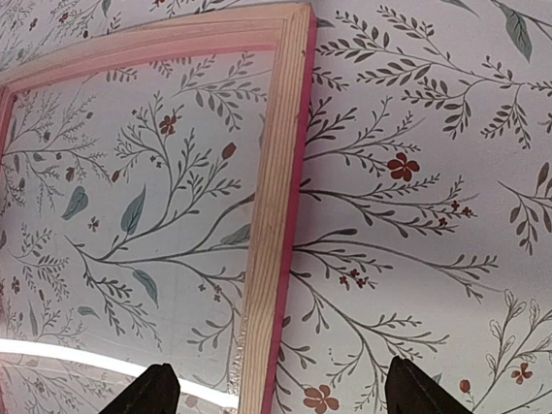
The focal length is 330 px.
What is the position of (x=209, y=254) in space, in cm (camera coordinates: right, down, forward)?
(-3.7, 2.6, 17.7)

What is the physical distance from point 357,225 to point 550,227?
0.339ft

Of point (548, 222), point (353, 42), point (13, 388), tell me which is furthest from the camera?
point (13, 388)

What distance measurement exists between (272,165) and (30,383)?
307 mm

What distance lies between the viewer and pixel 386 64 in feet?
0.518

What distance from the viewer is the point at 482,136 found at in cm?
14.1

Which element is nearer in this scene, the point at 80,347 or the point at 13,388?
the point at 80,347

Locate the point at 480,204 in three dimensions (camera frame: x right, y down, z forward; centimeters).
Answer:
(9.9, -0.2, 13.9)

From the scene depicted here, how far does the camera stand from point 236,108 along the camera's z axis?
180 mm

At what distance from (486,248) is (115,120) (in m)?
0.238

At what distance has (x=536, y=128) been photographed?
13.2cm

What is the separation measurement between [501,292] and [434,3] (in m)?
0.162

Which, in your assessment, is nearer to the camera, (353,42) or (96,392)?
(353,42)

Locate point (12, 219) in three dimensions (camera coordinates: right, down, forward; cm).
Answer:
(-24.7, 1.1, 24.2)

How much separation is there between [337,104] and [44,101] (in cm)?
25.8

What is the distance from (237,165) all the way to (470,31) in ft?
0.504

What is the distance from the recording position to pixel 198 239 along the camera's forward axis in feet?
0.590

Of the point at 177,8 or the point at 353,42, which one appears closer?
the point at 353,42

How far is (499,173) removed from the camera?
0.137m

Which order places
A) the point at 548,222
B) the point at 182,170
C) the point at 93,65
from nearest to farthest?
the point at 548,222 < the point at 182,170 < the point at 93,65

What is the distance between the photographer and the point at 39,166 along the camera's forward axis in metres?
0.233

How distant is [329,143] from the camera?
0.163 m

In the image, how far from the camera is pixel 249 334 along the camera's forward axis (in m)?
0.152
